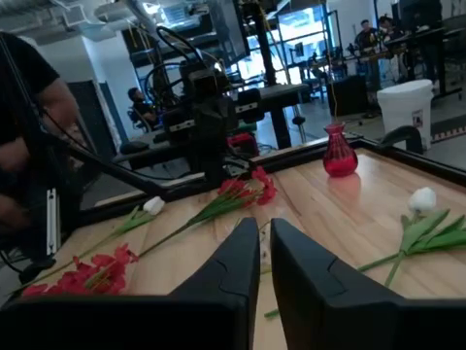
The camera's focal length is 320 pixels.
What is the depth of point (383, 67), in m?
4.315
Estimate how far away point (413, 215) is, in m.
0.444
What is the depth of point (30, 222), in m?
0.775
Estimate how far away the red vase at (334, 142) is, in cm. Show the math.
Actual size ≈ 10.5 cm
Edges: (328, 125), (345, 175)
Size in the image = √((345 - 328)² + (175 - 125)²) = 53 px
Depth = focal length × actual size / size in the image = 320 × 10.5 / 53 = 63.4 cm
